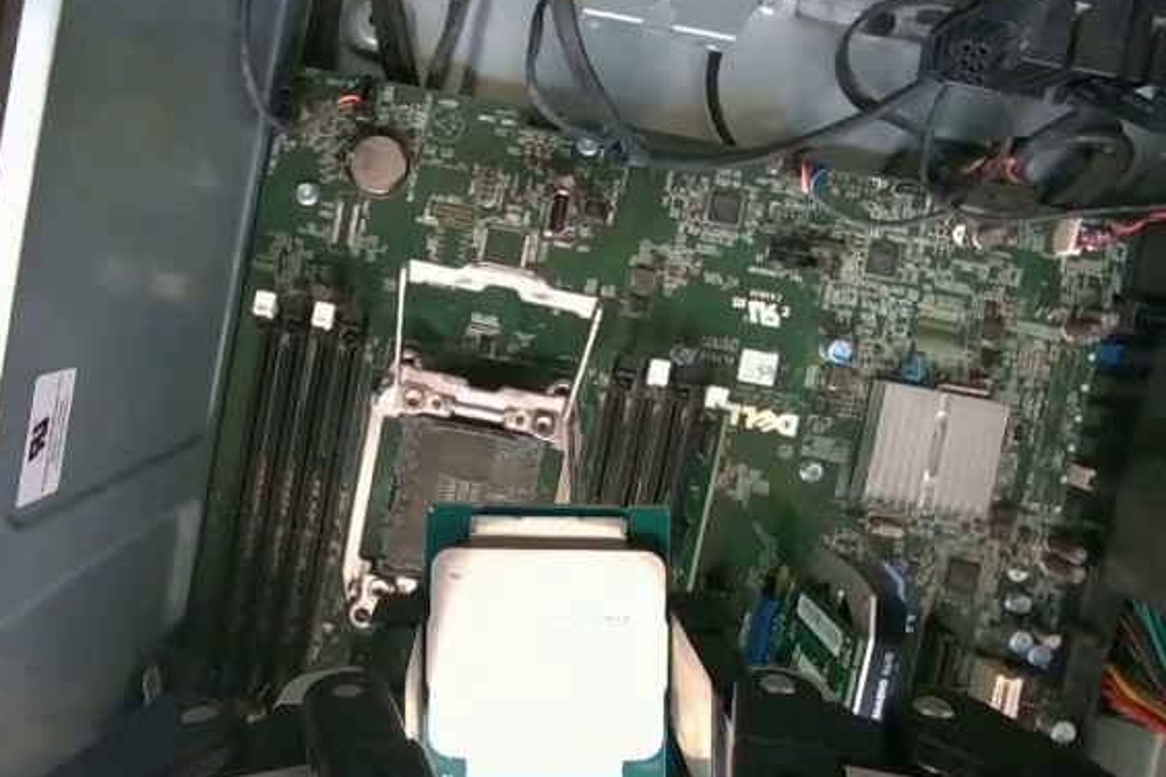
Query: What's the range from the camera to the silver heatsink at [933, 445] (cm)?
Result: 28.3 cm.
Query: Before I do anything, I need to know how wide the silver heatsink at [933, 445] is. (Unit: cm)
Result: 4.6 cm.
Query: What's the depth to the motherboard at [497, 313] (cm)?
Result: 29.4 cm.
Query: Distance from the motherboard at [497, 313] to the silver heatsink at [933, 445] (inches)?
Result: 6.3 in.
